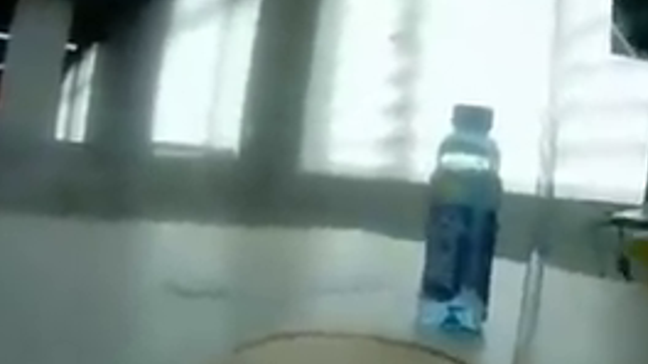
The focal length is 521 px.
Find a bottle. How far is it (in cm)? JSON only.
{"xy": [457, 222], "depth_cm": 47.4}
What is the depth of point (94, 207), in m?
0.99
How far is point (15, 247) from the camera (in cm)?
59.6
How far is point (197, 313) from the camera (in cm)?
45.0
